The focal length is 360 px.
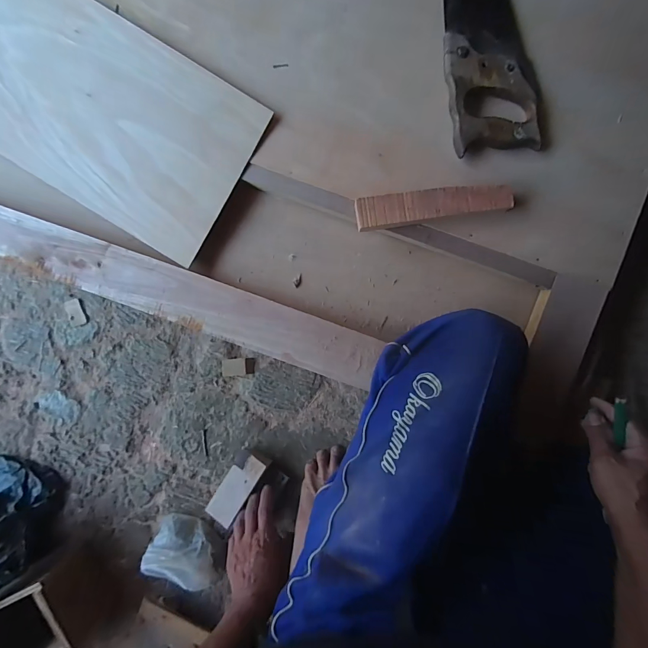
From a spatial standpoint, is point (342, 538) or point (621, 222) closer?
point (342, 538)

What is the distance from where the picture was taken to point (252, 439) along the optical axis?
2.118ft

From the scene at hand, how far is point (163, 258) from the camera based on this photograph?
541 millimetres

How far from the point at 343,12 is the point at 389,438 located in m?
0.583

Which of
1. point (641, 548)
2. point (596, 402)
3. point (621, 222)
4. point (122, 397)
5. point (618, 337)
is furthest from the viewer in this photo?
point (122, 397)

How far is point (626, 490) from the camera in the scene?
0.355 metres

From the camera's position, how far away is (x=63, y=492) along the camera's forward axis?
0.671 meters

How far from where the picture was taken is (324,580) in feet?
1.144

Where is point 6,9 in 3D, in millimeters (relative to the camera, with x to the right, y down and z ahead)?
(-455, -450, 523)

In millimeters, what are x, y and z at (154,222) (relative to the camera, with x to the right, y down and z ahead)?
(-249, -150, 538)

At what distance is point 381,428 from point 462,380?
0.102m

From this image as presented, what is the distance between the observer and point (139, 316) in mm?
648

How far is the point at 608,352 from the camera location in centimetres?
54.6

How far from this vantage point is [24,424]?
0.677 m

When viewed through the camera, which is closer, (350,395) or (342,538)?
(342,538)

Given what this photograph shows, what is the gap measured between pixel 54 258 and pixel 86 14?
13.69 inches

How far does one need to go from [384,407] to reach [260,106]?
1.450 feet

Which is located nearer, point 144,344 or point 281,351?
point 281,351

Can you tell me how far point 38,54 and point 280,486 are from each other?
2.495ft

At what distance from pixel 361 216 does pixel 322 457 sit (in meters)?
0.411

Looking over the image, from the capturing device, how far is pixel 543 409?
48.8 centimetres

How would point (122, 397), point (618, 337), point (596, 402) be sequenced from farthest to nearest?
point (122, 397) → point (618, 337) → point (596, 402)

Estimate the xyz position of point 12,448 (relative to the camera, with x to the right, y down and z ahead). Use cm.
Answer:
(-56.6, 22.7, 67.8)
